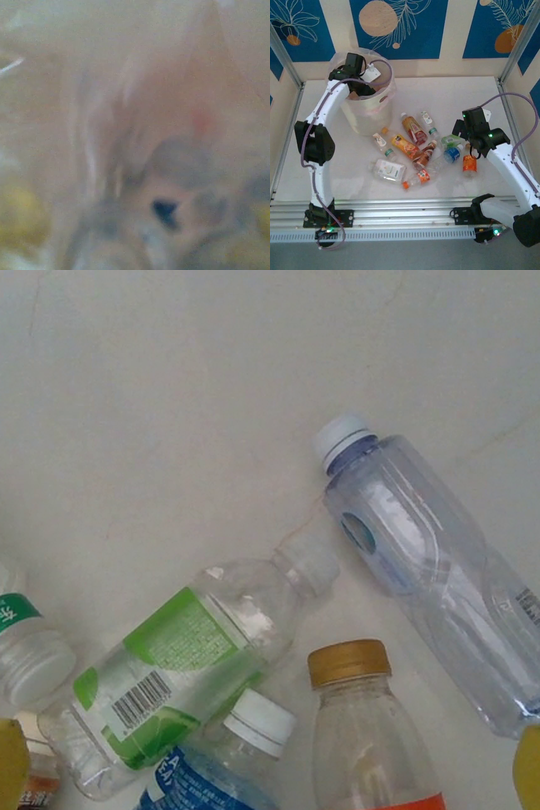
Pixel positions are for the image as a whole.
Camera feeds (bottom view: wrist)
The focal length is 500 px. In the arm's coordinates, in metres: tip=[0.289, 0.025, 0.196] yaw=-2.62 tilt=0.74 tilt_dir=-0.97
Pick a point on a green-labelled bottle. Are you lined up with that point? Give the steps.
Green-labelled bottle: at (177, 677)
Spot straight below the gripper: (290, 722)
Gap right in the image ~ -0.050 m
Gap up in the image ~ 0.019 m
Image right, in the arm's axes = (cos(yaw), sin(yaw)) = (cos(-2.62), sin(-2.62)) = (-0.867, -0.498)
Image up, in the arm's axes = (-sin(yaw), cos(yaw)) = (0.498, -0.867)
Move = gap right * image right + gap up * image up = -0.050 * (-0.867, -0.498) + 0.019 * (0.498, -0.867) = (0.053, 0.008) m
Target = tip + move = (0.289, 0.025) + (0.053, 0.008) = (0.342, 0.033) m
Distance to move = sqrt(0.053**2 + 0.008**2) = 0.054 m
Lined up (within 0.02 m)? 0.054 >= 0.02, so no
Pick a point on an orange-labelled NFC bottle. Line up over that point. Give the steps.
Orange-labelled NFC bottle: at (379, 771)
Spot straight below the gripper: (290, 722)
Gap right in the image ~ 0.038 m
Gap up in the image ~ -0.020 m
Image right, in the arm's axes = (cos(yaw), sin(yaw)) = (cos(-2.62), sin(-2.62)) = (-0.867, -0.498)
Image up, in the arm's axes = (-sin(yaw), cos(yaw)) = (0.498, -0.867)
Move = gap right * image right + gap up * image up = 0.038 * (-0.867, -0.498) + (-0.020) * (0.498, -0.867) = (-0.043, -0.002) m
Target = tip + move = (0.289, 0.025) + (-0.043, -0.002) = (0.246, 0.023) m
Distance to move = sqrt((-0.043)**2 + (-0.002)**2) = 0.043 m
Already lined up (within 0.02 m)? 0.043 >= 0.02, so no
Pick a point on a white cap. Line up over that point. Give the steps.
White cap: at (344, 439)
Spot straight below the gripper: (290, 722)
Gap right in the image ~ 0.029 m
Gap up in the image ~ 0.143 m
Image right, in the arm's axes = (cos(yaw), sin(yaw)) = (cos(-2.62), sin(-2.62)) = (-0.867, -0.498)
Image up, in the arm's axes = (-sin(yaw), cos(yaw)) = (0.498, -0.867)
Move = gap right * image right + gap up * image up = 0.029 * (-0.867, -0.498) + 0.143 * (0.498, -0.867) = (0.046, -0.138) m
Target = tip + move = (0.289, 0.025) + (0.046, -0.138) = (0.335, -0.113) m
Distance to move = sqrt(0.046**2 + (-0.138)**2) = 0.145 m
Already lined up (within 0.02 m)? 0.145 >= 0.02, so no
